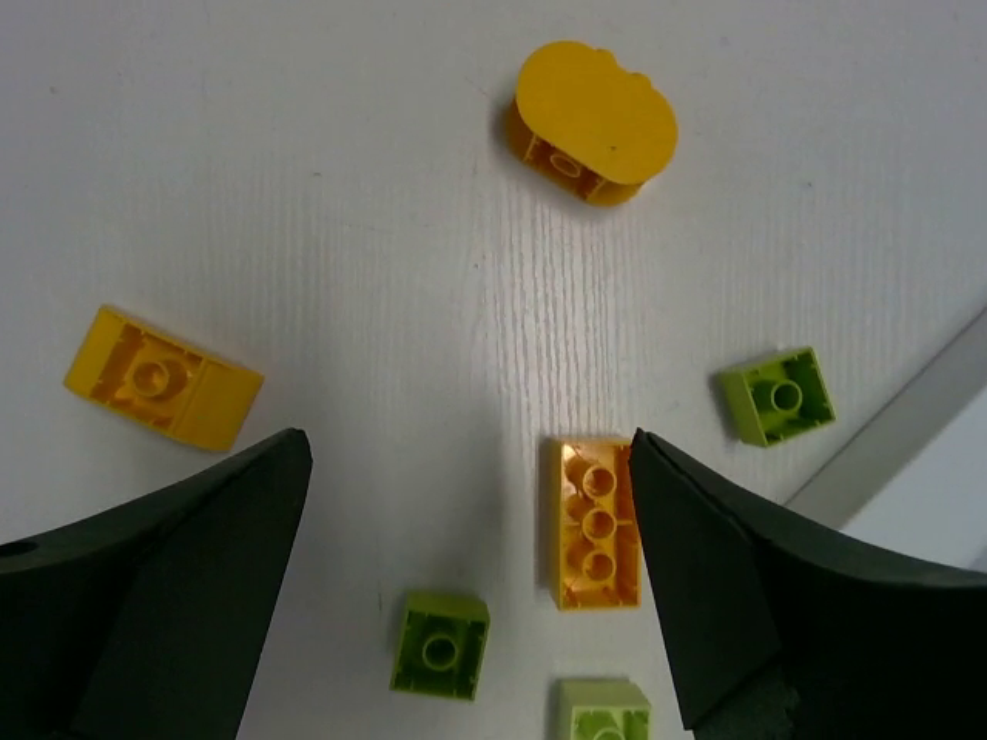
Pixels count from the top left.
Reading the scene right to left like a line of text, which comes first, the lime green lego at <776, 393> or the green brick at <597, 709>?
the lime green lego
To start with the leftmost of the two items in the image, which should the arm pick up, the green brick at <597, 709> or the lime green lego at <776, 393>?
the green brick
